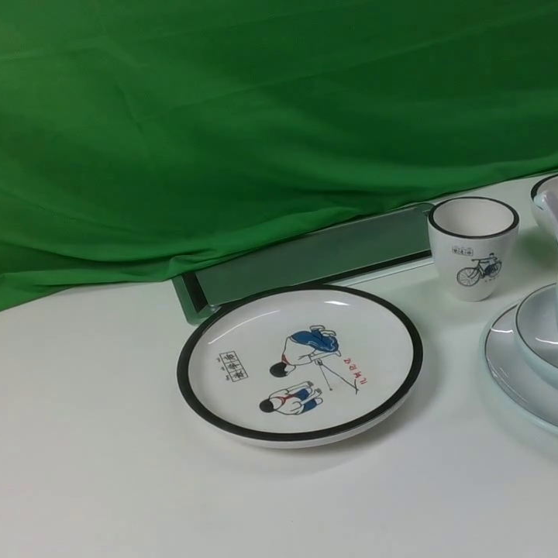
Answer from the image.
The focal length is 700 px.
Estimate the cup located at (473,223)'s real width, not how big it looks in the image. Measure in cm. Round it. 7
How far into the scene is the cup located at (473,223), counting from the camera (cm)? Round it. 62
